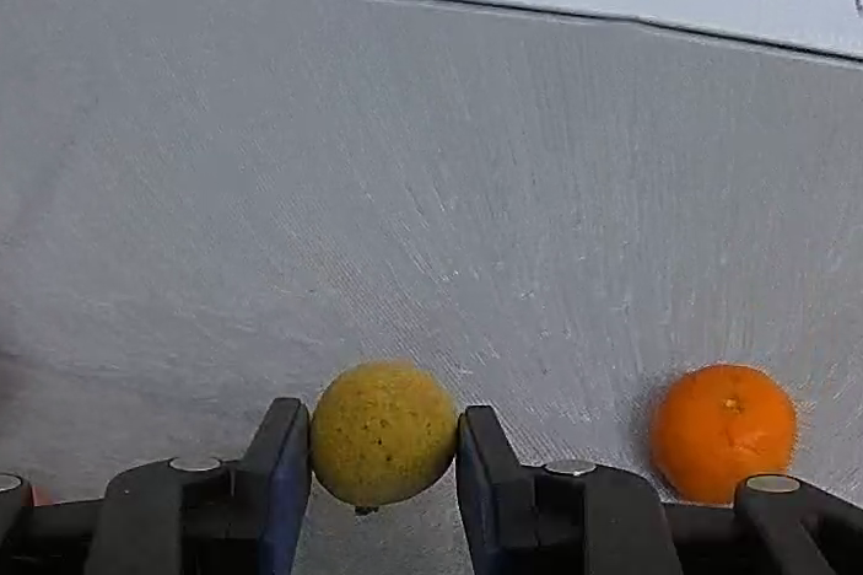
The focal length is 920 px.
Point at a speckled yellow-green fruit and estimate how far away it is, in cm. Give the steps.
Location: (381, 430)
Opposite edges: (384, 361), (384, 506)
Size in pixels = 506 - 361 = 145 px
Actual size ≈ 2.2 cm
Distance = focal length * actual size / size in pixels = 920 * 2.2 / 145 = 14.0 cm
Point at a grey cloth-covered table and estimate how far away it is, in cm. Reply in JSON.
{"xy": [640, 184], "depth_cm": 30.3}
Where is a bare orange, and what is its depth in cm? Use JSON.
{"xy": [722, 430], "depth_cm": 21.4}
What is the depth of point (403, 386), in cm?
13.8
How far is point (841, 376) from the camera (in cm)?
24.5
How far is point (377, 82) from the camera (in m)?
0.345
